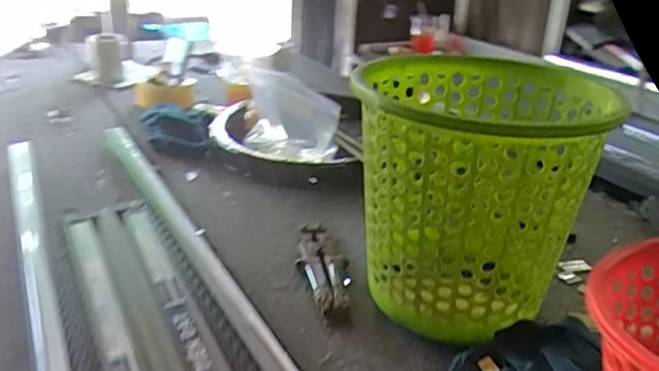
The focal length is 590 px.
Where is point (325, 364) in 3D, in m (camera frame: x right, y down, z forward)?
(-0.003, 0.168, 0.554)

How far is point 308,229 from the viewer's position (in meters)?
0.772

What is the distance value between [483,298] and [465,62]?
0.893ft

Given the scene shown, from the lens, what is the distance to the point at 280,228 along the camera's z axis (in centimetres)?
82.0

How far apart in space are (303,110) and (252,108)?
0.087m

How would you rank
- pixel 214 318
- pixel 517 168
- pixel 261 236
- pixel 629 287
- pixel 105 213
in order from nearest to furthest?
1. pixel 629 287
2. pixel 517 168
3. pixel 214 318
4. pixel 105 213
5. pixel 261 236

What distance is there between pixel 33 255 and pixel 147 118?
41.2 cm

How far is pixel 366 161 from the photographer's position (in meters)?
0.579

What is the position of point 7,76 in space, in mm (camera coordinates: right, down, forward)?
(-619, -210, 1135)

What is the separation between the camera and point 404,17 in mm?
2361

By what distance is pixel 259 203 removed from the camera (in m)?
0.851

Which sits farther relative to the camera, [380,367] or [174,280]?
[174,280]

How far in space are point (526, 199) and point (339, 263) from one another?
27.2 centimetres

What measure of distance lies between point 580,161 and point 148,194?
53.1cm

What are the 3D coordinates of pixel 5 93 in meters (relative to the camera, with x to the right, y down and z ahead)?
(-0.628, -0.178, 1.145)

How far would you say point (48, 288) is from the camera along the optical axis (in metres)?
0.585

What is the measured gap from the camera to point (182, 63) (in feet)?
4.779

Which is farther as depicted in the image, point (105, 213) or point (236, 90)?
point (236, 90)

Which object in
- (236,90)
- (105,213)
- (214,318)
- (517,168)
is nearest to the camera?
(517,168)

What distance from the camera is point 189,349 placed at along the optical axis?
536 millimetres

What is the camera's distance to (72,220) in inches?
28.51

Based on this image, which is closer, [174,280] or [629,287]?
[629,287]

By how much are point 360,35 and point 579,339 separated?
74.93 inches
